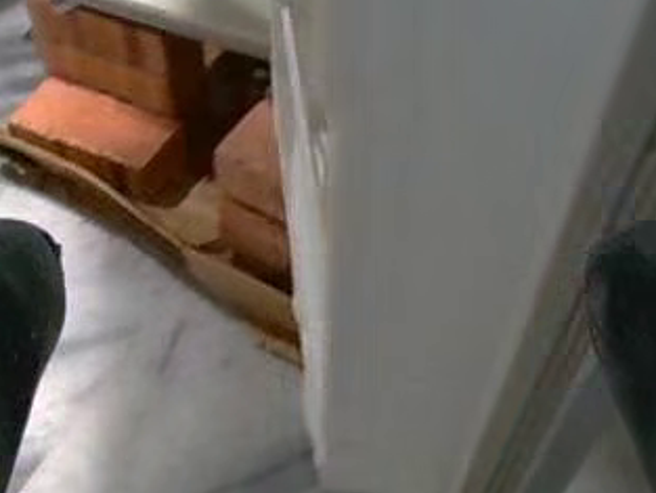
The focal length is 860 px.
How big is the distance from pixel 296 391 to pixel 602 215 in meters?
0.615

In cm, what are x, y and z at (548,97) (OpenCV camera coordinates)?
(6.7, -4.5, 26.2)

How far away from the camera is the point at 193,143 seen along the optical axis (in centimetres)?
103.5

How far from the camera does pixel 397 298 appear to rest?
1.210 ft

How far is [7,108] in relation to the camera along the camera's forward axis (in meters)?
1.107

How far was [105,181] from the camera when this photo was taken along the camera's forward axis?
1002 mm

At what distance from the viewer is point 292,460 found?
2.724 feet

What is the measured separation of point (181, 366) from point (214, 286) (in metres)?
0.092

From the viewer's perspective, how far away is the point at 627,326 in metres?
0.095

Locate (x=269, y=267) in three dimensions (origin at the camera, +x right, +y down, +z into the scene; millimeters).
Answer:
(-61, 21, 879)

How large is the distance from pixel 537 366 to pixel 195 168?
2.343 feet

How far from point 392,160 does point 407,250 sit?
55 mm

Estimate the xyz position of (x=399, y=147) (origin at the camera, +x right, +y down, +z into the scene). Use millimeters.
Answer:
(24, -33, 290)

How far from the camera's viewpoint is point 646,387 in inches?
3.58

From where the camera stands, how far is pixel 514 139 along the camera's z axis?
0.914 feet

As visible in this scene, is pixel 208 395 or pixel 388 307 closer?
pixel 388 307

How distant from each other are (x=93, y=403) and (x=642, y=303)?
2.722 ft

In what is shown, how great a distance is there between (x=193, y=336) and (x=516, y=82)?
690 mm

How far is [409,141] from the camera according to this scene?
28.7cm
